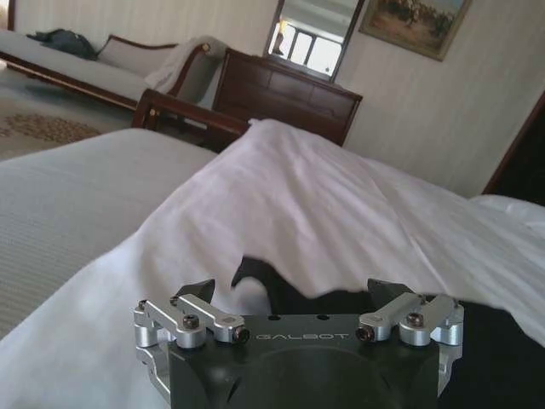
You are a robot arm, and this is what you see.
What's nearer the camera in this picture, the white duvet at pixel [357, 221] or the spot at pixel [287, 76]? white duvet at pixel [357, 221]
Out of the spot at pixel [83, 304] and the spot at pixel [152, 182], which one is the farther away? spot at pixel [152, 182]
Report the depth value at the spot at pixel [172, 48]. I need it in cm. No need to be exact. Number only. 305
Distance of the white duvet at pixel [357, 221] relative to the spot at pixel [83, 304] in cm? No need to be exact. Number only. 46
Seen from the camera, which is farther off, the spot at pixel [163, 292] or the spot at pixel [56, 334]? spot at pixel [163, 292]
